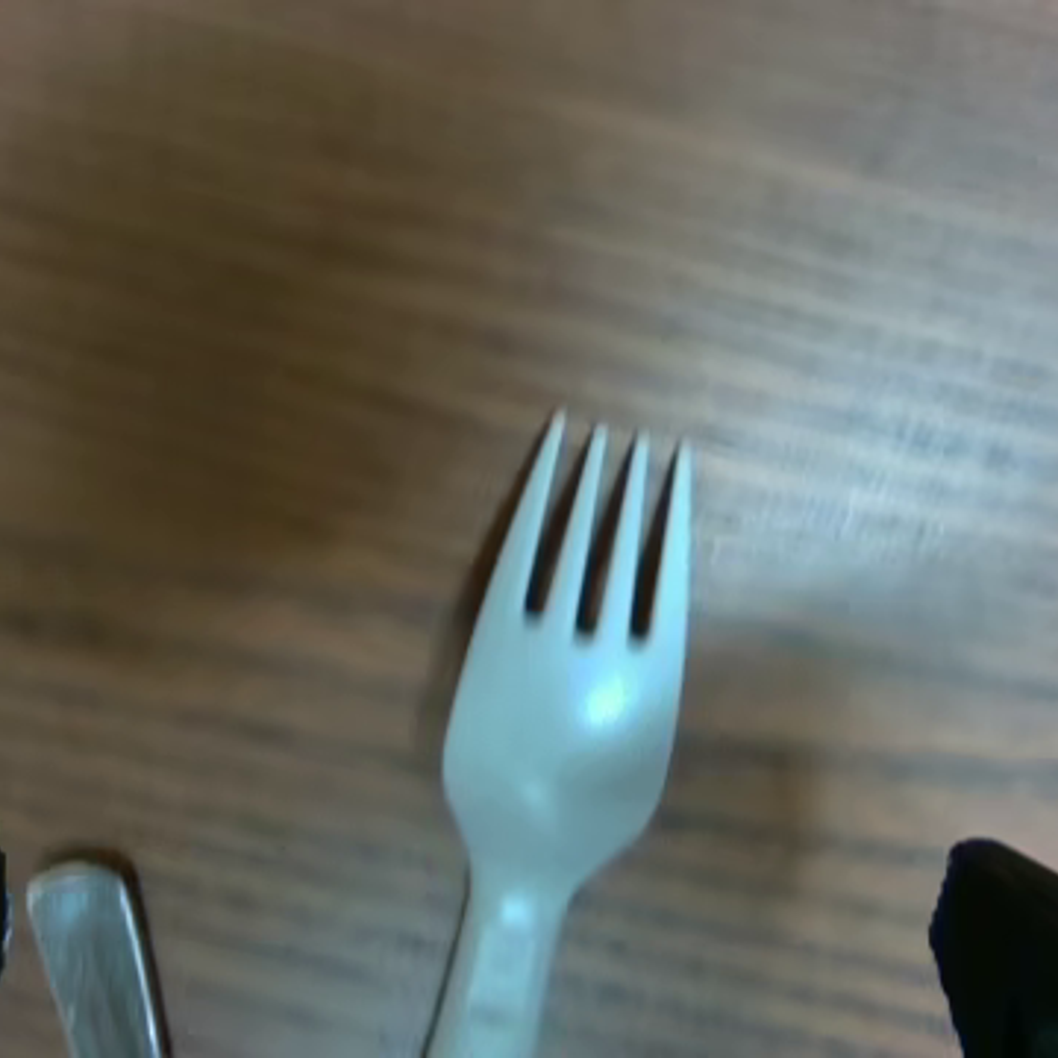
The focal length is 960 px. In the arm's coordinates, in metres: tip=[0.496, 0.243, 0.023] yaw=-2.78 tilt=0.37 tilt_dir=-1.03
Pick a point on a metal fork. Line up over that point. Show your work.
Metal fork: pixel (562, 730)
Spot straight below the gripper: (478, 804)
Gap right in the image ≈ 0.009 m
Gap up in the image ≈ 0.009 m
Image right, in the arm's axes = (cos(yaw), sin(yaw)) = (cos(-2.78), sin(-2.78)) = (-0.935, -0.354)
Image up, in the arm's axes = (-sin(yaw), cos(yaw)) = (0.354, -0.935)
Move = gap right * image right + gap up * image up = 0.009 * (-0.935, -0.354) + 0.009 * (0.354, -0.935) = (-0.005, -0.012) m
Target = tip + move = (0.496, 0.243) + (-0.005, -0.012) = (0.491, 0.231) m
Distance to move = sqrt((-0.005)^2 + (-0.012)^2) = 0.013 m
Lined up already (within 0.02 m)? 0.013 < 0.02, so yes
